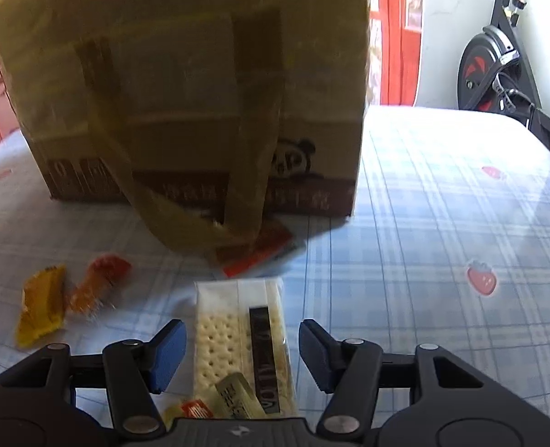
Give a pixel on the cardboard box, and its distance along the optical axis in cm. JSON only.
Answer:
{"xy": [188, 75], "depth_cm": 19.3}

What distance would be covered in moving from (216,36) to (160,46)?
3.6cm

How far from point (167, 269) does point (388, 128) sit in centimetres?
29.7

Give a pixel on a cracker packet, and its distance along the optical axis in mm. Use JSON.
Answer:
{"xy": [243, 341], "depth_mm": 131}

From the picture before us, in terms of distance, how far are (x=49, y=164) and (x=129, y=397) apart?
287 millimetres

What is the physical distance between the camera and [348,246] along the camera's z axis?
0.235 metres

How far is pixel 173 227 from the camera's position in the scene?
20.5cm

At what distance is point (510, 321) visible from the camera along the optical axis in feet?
0.575

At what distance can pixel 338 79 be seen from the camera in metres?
0.185

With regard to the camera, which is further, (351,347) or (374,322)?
(374,322)

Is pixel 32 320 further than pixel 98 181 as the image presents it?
No

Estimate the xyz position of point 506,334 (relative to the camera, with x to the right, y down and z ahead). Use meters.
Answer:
(0.146, 0.065, 0.168)

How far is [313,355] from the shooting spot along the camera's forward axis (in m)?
0.105

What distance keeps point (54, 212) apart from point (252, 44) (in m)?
0.251

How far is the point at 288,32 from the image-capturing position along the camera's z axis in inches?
6.67

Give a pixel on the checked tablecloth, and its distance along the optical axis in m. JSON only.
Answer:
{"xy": [448, 236], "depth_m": 0.237}

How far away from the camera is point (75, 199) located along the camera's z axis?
0.293m

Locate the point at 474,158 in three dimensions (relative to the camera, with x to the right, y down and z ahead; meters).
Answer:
(0.220, -0.074, 0.325)

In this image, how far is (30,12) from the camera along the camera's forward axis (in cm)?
16.1

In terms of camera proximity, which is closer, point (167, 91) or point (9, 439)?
point (9, 439)
